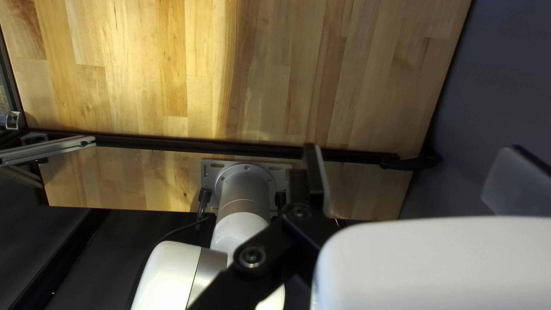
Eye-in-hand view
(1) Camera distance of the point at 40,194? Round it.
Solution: 63 centimeters.
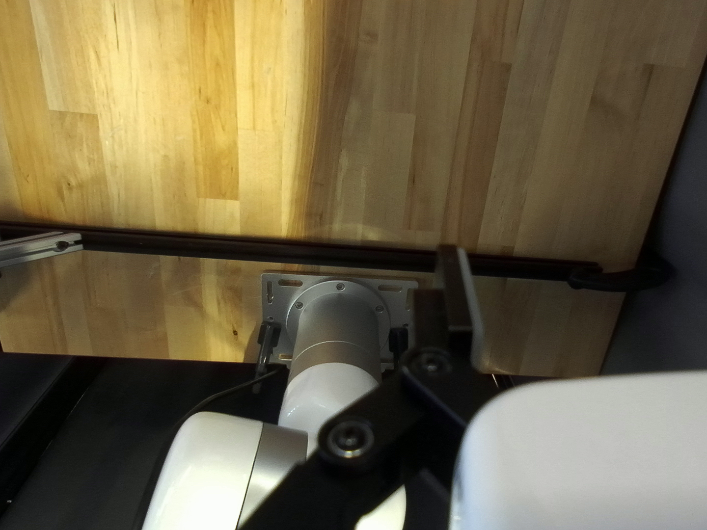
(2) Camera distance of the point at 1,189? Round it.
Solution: 58 centimeters.
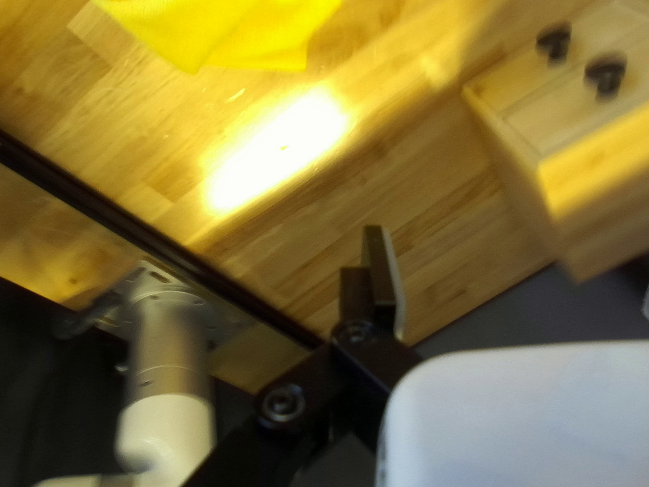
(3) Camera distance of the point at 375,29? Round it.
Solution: 46 centimeters.
